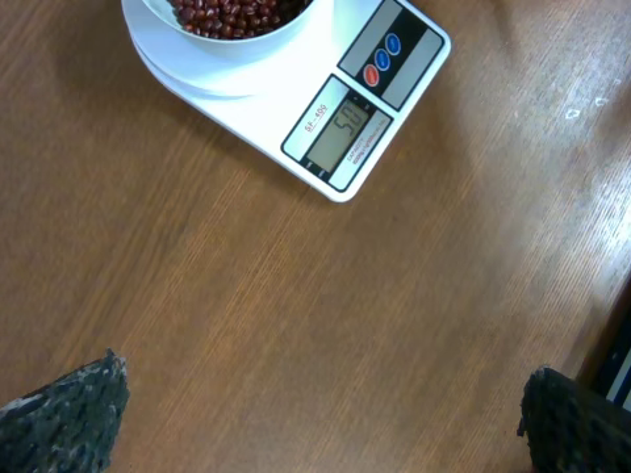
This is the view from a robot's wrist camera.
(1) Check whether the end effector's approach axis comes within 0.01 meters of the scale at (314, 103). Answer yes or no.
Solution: No.
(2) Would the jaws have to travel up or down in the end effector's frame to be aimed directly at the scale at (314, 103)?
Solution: Up.
